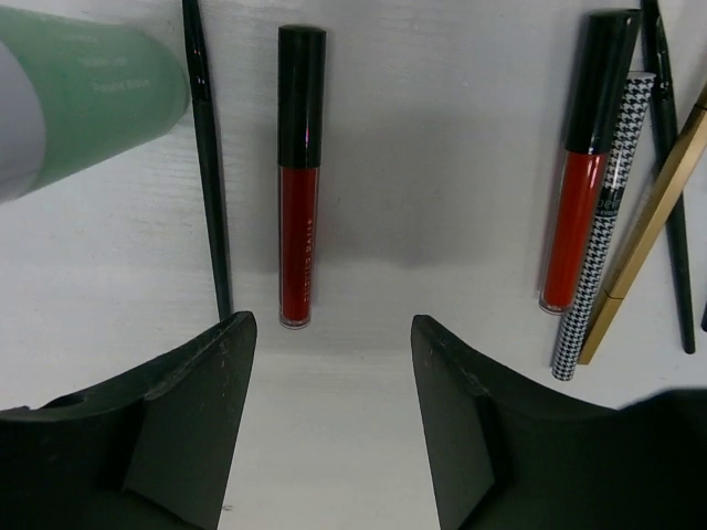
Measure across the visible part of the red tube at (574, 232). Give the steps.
Physical size ≈ 1.1 cm
Edges: (556, 228), (588, 236)
Apparent size = sqrt((588 - 556)^2 + (236 - 228)^2) = 33 px
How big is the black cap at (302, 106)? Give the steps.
Physical size ≈ 3.8 cm
Edges: (302, 25), (302, 168)
Apparent size = 168 - 25 = 143 px
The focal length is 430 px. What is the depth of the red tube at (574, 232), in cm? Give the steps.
Distance = focal length * physical size / apparent size = 430 * 1.1 / 33 = 14.3 cm
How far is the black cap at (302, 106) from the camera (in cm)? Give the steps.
Distance = focal length * physical size / apparent size = 430 * 3.8 / 143 = 11.4 cm
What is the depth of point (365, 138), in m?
0.140
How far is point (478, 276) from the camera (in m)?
0.171
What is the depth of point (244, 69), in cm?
12.7
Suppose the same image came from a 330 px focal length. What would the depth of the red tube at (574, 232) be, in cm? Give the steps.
Distance = focal length * physical size / apparent size = 330 * 1.1 / 33 = 11.0 cm
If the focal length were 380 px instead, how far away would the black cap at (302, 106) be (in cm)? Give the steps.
Distance = focal length * physical size / apparent size = 380 * 3.8 / 143 = 10.1 cm
